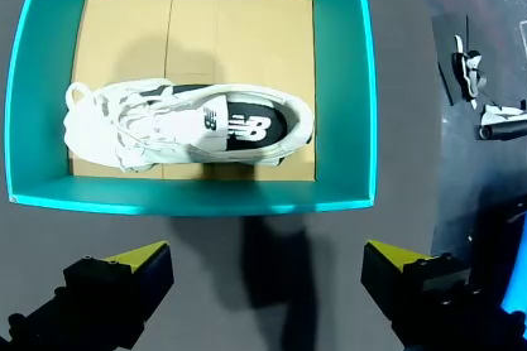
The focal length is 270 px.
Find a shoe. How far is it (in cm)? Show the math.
Location: (133, 125)
Edge pixels: (188, 86), (188, 162)
Size in the image = 162 - 86 = 76 px
Physical size ≈ 7.3 cm
Distance from the camera = focal length * physical size / size in the image = 270 * 7.3 / 76 = 25.9 cm
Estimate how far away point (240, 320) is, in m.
0.367
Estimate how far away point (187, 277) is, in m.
0.348
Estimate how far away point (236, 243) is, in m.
0.362
